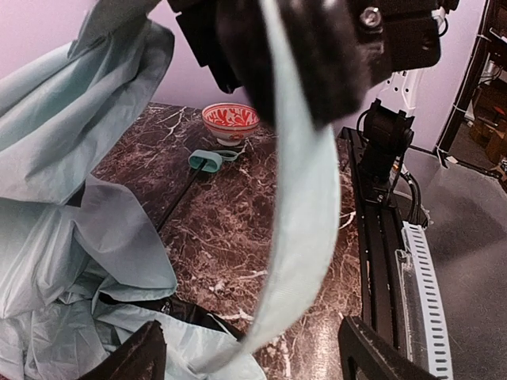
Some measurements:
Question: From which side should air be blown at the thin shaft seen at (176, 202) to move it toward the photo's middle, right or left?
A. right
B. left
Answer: B

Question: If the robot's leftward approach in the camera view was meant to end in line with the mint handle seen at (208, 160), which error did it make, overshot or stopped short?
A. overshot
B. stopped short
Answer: B

